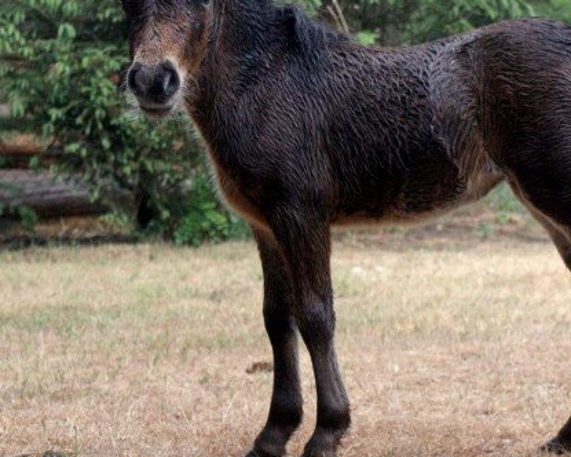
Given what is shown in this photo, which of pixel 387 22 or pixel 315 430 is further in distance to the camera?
pixel 387 22

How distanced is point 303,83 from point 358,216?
643 mm

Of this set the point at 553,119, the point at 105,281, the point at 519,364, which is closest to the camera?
the point at 553,119

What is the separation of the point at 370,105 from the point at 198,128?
770 millimetres

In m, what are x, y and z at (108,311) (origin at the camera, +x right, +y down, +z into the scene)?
(-1.41, 0.66, 9.47)

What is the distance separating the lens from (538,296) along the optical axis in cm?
987

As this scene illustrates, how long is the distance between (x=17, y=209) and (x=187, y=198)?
6.34 ft

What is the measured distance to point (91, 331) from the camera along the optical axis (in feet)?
28.6

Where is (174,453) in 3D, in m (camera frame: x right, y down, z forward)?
(-0.50, 1.02, 5.42)

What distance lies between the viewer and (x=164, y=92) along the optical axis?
460 centimetres

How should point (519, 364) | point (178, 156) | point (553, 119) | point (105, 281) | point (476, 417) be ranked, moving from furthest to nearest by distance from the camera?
1. point (178, 156)
2. point (105, 281)
3. point (519, 364)
4. point (476, 417)
5. point (553, 119)

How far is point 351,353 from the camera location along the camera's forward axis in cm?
793

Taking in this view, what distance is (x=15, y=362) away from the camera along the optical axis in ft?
25.0

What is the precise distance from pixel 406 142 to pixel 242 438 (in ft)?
5.55

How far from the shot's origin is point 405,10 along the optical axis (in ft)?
47.1

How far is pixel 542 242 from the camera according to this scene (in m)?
13.8

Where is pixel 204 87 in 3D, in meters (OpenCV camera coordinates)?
(-0.35, -0.61, 5.12)

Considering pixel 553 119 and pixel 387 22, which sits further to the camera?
pixel 387 22

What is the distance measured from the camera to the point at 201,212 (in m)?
13.5

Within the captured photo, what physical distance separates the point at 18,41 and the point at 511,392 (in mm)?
7477

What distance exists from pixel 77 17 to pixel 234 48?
792 centimetres

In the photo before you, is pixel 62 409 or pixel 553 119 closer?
pixel 553 119

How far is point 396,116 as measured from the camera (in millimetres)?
5178
